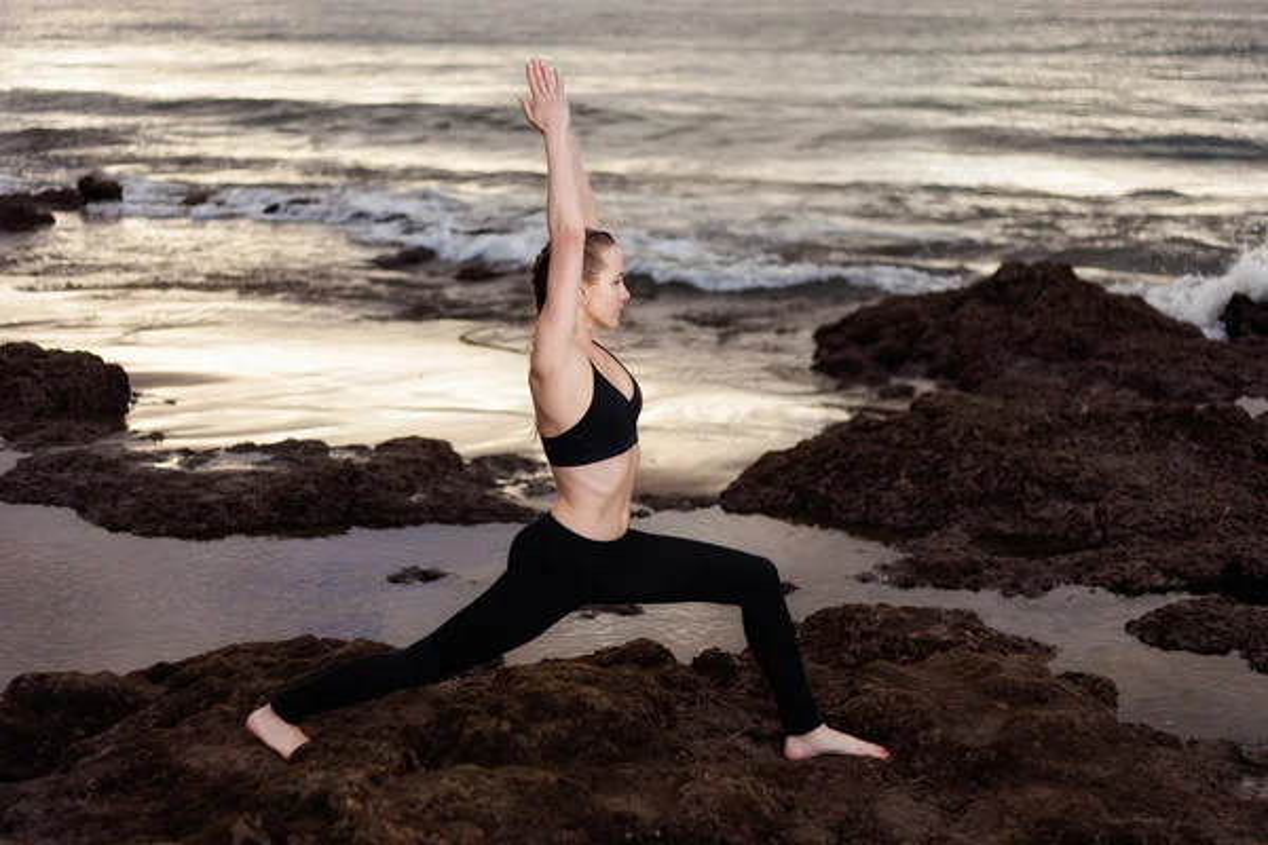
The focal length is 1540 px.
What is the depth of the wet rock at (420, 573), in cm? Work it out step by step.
Endpoints: (386, 578), (448, 573)
Actual size ≈ 26.7 cm
Size in the image = √((448 − 386)² + (578 − 573)²) = 62 px
Distance = focal length × actual size / size in the image = 1540 × 26.7 / 62 = 663.2 cm
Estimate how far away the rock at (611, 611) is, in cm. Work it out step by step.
Endpoints: (578, 613), (644, 609)
Actual size ≈ 26.5 cm
Size in the image = √((644 − 578)² + (613 − 609)²) = 66 px
Distance = focal length × actual size / size in the image = 1540 × 26.5 / 66 = 618.3 cm
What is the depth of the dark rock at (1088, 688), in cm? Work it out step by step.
Endpoints: (1058, 674), (1118, 707)
Actual size ≈ 23.2 cm
Size in the image = √((1118 − 1058)² + (707 − 674)²) = 68 px
Distance = focal length × actual size / size in the image = 1540 × 23.2 / 68 = 525.4 cm
